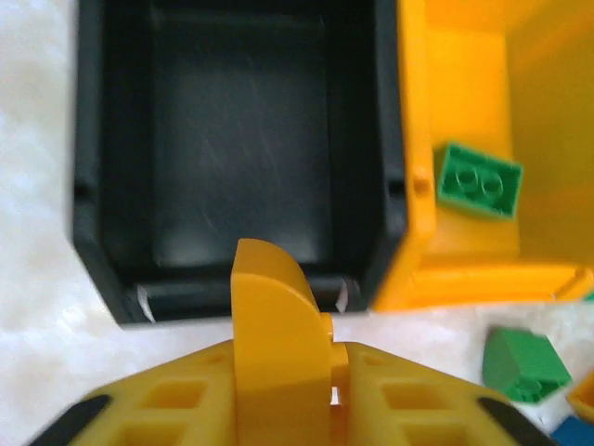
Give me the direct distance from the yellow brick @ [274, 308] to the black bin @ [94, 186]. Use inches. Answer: 3.5
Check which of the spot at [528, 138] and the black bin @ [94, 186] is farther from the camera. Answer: spot at [528, 138]
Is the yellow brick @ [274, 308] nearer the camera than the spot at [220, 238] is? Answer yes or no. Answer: Yes.
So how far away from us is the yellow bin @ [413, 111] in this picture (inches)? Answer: 5.5
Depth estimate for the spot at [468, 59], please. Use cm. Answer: 23.1
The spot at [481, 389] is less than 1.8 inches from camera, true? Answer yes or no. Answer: No.
